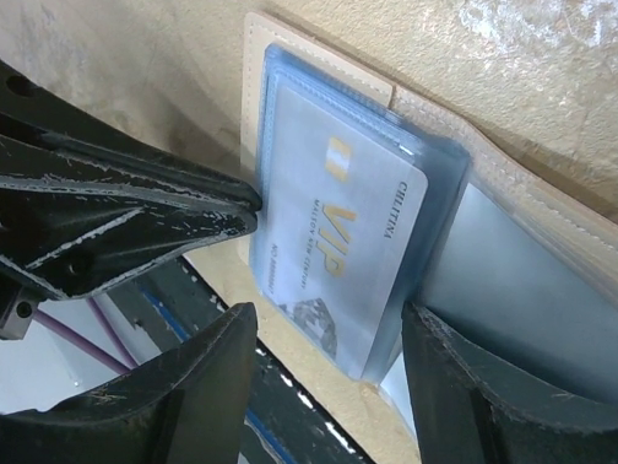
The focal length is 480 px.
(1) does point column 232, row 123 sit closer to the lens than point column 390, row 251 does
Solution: no
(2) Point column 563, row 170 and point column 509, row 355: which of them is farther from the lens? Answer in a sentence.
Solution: Point column 509, row 355, it's more distant.
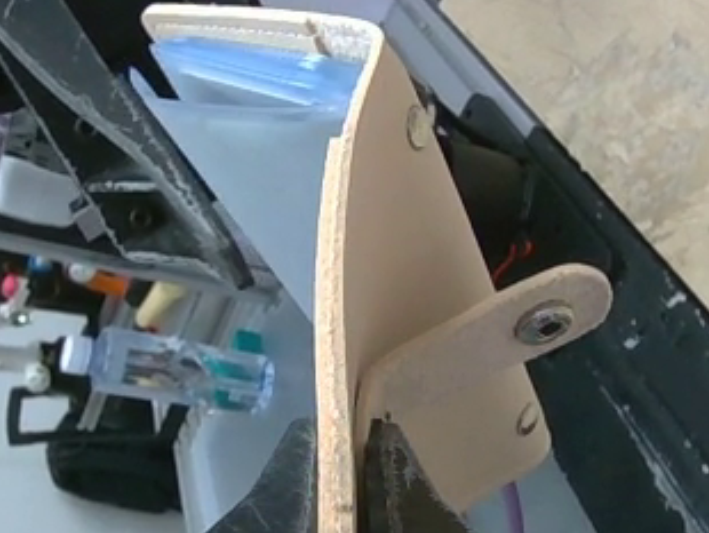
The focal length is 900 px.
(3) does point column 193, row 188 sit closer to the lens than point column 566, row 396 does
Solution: yes
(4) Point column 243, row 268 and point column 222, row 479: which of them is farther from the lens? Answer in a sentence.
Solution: Point column 222, row 479, it's more distant.
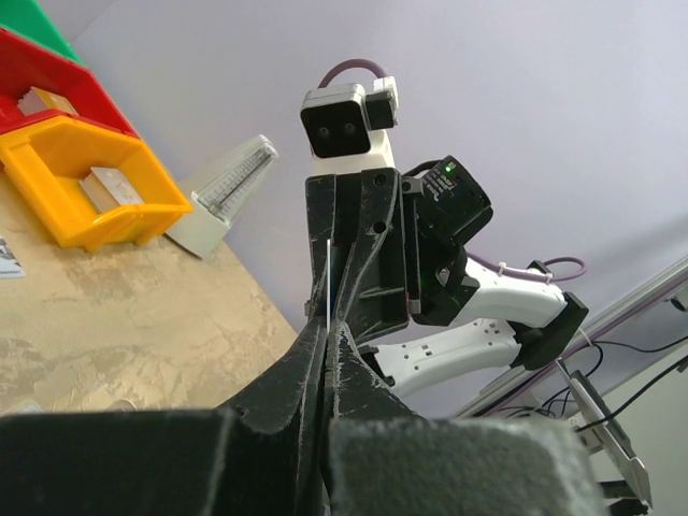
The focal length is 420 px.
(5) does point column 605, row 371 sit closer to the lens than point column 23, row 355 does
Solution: no
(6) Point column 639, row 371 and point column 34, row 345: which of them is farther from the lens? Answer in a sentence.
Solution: Point column 639, row 371, it's more distant.
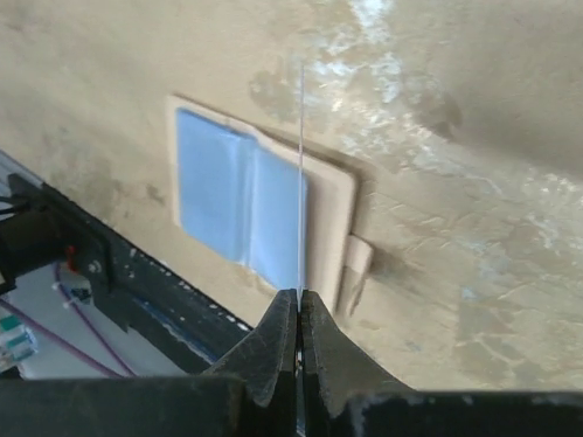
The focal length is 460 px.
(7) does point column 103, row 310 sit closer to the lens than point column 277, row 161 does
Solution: no
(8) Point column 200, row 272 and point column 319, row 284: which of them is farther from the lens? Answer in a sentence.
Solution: Point column 200, row 272, it's more distant.
